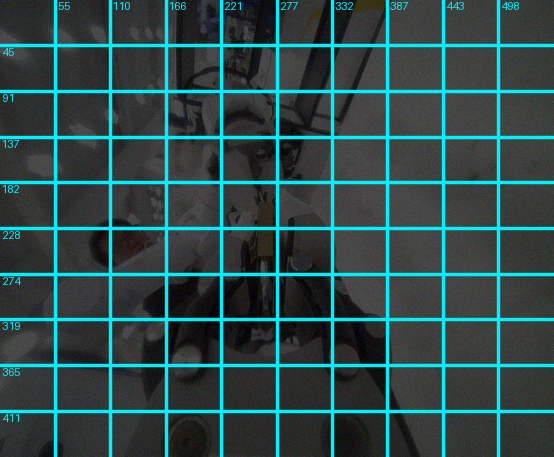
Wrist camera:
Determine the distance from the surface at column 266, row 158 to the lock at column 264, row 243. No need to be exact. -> About 11cm
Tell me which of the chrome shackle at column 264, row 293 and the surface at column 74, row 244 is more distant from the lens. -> The surface at column 74, row 244
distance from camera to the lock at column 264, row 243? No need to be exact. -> About 10cm
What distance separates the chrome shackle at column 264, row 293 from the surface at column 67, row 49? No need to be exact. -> About 498cm
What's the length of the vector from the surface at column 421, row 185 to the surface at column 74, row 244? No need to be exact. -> About 501cm
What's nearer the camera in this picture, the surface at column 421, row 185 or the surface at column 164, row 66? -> The surface at column 421, row 185
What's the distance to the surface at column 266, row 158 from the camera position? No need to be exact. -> About 18cm
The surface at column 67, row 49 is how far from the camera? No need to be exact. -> About 280cm
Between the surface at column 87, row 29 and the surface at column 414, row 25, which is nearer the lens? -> The surface at column 414, row 25
